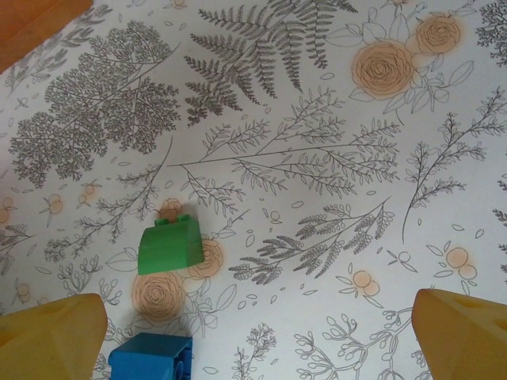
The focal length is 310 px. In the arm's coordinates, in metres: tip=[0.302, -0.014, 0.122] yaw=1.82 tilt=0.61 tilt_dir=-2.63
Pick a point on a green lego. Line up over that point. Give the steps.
Green lego: pixel (169, 245)
Spot straight below the gripper: (288, 269)
Offset right in the image ≈ -0.069 m
Offset up in the image ≈ 0.017 m
Image right, in the arm's axes = (cos(yaw), sin(yaw)) = (cos(1.82), sin(1.82)) = (-0.247, 0.969)
Image up, in the arm's axes = (-sin(yaw), cos(yaw)) = (-0.969, -0.247)
Move = offset right · image right + offset up · image up = -0.069 · (-0.247, 0.969) + 0.017 · (-0.969, -0.247) = (0.001, -0.071) m
New position = tip + move = (0.302, -0.014) + (0.001, -0.071) = (0.303, -0.085) m
Length of the move = √(0.001² + (-0.071)²) = 0.071 m
Lined up before moving (within 0.02 m)? 0.071 ≥ 0.02, so no
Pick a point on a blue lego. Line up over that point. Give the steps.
Blue lego: pixel (150, 356)
Spot straight below the gripper: (288, 269)
Offset right in the image ≈ -0.078 m
Offset up in the image ≈ -0.046 m
Image right, in the arm's axes = (cos(yaw), sin(yaw)) = (cos(1.82), sin(1.82)) = (-0.247, 0.969)
Image up, in the arm's axes = (-sin(yaw), cos(yaw)) = (-0.969, -0.247)
Move = offset right · image right + offset up · image up = -0.078 · (-0.247, 0.969) + (-0.046) · (-0.969, -0.247) = (0.064, -0.064) m
New position = tip + move = (0.302, -0.014) + (0.064, -0.064) = (0.366, -0.078) m
Length of the move = √(0.064² + (-0.064)²) = 0.091 m
Lined up before moving (within 0.02 m)? 0.091 ≥ 0.02, so no
